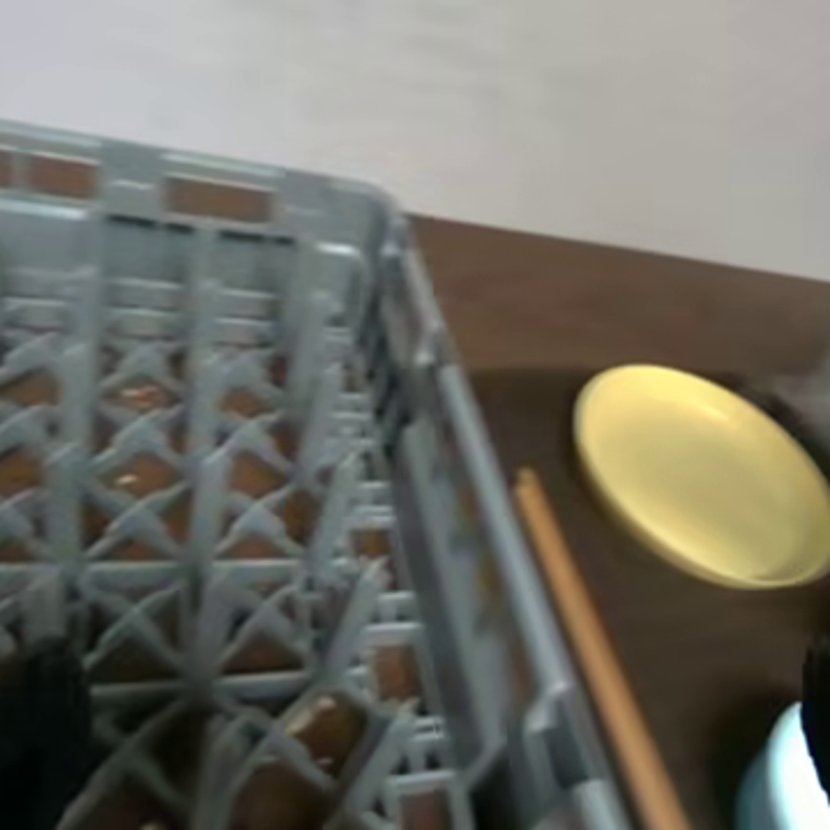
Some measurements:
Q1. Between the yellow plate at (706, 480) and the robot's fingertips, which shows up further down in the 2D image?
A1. The robot's fingertips

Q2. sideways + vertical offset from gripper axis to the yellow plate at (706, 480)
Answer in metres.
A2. 0.18 m to the right, 0.19 m down

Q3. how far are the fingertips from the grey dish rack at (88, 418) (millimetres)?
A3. Roughly 318 mm

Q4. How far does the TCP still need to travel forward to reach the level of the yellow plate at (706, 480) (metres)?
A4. Roughly 0.36 m

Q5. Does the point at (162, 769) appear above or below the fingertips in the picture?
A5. Below

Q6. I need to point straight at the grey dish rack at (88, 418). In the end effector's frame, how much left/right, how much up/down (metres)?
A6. 0.17 m to the left, 0.09 m down

